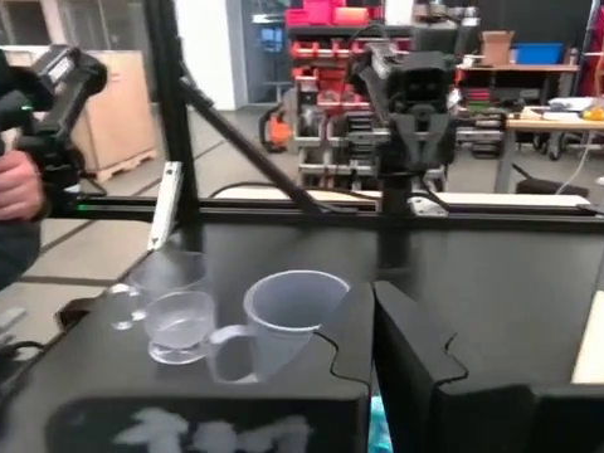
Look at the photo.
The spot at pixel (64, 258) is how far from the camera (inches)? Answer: 91.4 in
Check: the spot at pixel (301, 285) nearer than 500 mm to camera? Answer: yes
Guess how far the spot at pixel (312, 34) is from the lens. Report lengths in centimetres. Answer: 194.9 cm
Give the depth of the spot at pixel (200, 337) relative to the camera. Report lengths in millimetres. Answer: 396 mm
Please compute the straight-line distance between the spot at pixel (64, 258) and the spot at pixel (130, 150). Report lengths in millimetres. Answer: 1487 mm
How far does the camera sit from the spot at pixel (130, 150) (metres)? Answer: 3.552 m
